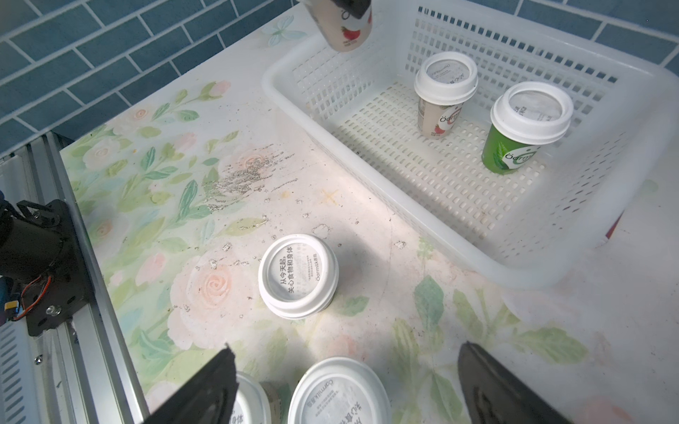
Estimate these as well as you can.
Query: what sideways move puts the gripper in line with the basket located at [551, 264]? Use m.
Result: 0.138 m right or so.
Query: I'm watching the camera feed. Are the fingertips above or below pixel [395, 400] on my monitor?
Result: The fingertips appear above pixel [395, 400] in the frame.
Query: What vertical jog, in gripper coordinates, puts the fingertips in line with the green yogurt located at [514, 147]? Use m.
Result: Move 0.037 m up.
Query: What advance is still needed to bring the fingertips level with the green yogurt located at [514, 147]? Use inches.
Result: It's 8.0 in.
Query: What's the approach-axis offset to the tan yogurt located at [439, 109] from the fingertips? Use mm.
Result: Looks like 250 mm.
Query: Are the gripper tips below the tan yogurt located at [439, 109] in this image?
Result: Yes.
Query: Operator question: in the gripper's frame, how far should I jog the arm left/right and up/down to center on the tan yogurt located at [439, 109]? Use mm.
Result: You'd move 114 mm right and 69 mm up.
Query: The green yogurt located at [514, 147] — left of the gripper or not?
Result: No
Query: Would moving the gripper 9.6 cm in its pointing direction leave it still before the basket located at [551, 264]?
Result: No
